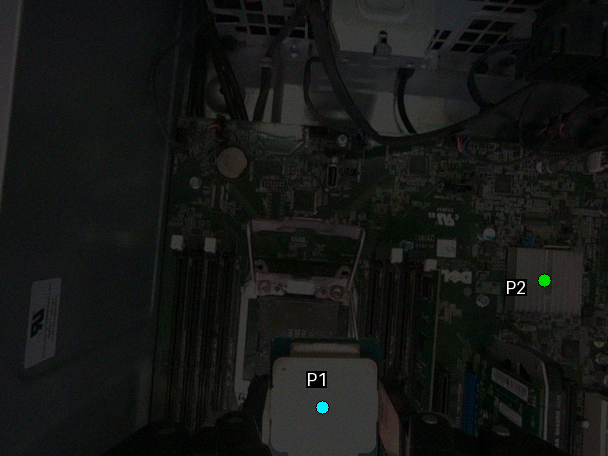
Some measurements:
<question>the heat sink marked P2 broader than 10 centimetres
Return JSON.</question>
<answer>{"answer": false}</answer>
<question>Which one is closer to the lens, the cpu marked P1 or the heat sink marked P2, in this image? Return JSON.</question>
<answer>{"answer": "cpu"}</answer>
